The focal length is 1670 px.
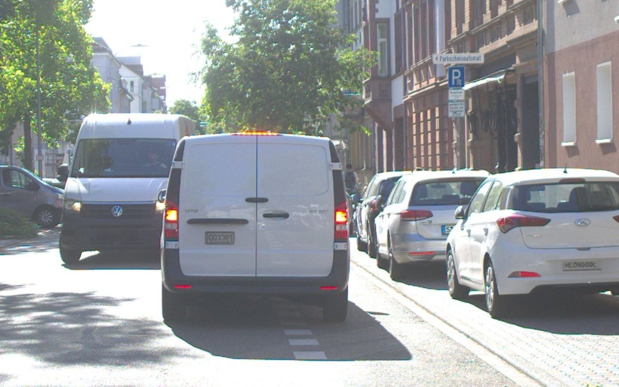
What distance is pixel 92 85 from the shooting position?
70747mm

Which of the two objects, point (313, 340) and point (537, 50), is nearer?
point (313, 340)

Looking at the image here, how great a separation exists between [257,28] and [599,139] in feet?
86.6

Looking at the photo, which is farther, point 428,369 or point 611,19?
point 611,19

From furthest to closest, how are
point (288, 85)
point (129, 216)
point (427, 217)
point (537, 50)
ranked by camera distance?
point (288, 85) > point (537, 50) > point (129, 216) > point (427, 217)

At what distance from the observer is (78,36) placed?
5963cm

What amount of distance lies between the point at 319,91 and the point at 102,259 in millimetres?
25793

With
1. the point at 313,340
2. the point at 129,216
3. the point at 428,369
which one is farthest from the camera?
the point at 129,216

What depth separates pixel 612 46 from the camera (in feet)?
99.8

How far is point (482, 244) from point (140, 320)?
3.90 m

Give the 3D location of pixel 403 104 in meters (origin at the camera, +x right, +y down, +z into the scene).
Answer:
(3.71, -3.49, 66.10)

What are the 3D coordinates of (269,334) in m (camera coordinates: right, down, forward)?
(-0.38, 1.32, 15.77)

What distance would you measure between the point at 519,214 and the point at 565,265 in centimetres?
70

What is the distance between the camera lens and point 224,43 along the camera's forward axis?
55.8 meters

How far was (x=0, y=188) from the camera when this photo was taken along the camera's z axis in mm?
51538

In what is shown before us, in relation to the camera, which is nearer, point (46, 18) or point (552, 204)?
point (552, 204)

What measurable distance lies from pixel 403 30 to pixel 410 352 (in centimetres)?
5241

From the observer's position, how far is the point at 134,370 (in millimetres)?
12942

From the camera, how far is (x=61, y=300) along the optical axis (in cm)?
1975

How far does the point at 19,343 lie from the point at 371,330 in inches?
137

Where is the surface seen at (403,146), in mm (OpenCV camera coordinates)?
(3831, -1912, 68565)

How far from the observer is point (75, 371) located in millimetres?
12894

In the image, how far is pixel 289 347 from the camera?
14617 millimetres
